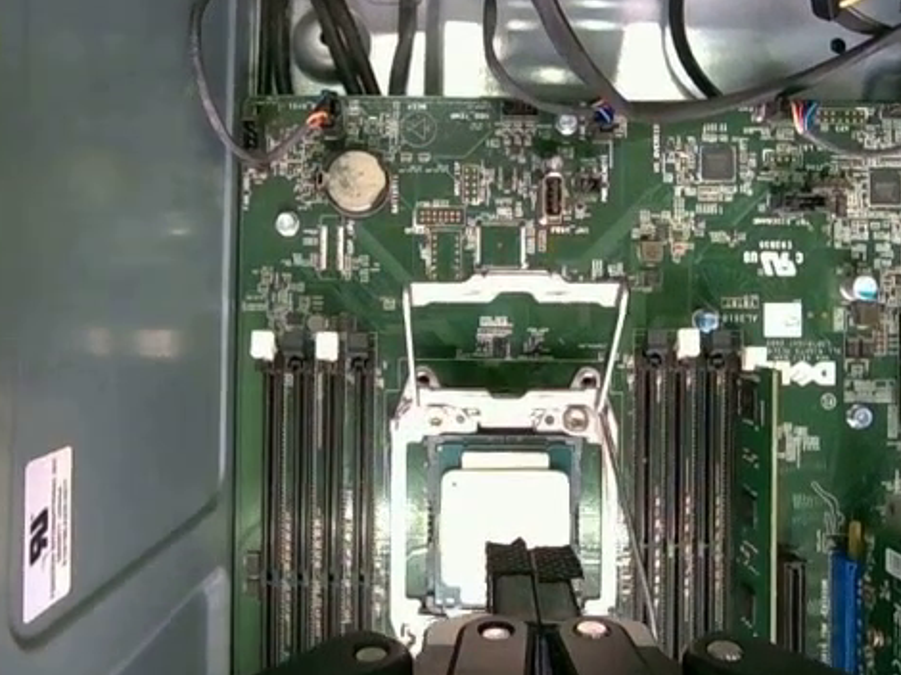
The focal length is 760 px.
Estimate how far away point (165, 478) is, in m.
0.203
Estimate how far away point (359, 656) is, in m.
0.099
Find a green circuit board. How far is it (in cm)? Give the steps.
Position in the image: (739, 231)
Opposite edges: (662, 127), (662, 618)
Span in the image = 618 - 127 = 491 px
Actual span ≈ 16.6 cm
Distance from the camera = focal length * actual span / span in the image = 760 * 16.6 / 491 = 25.7 cm
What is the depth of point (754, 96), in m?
0.251
